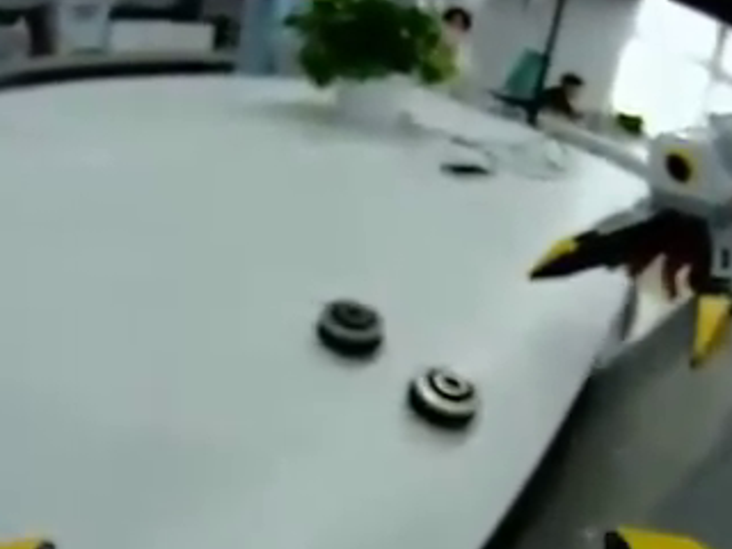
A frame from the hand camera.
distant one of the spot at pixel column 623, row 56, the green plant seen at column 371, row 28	The spot at pixel column 623, row 56
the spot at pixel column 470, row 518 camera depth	21.6 centimetres
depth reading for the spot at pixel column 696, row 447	20.6 centimetres
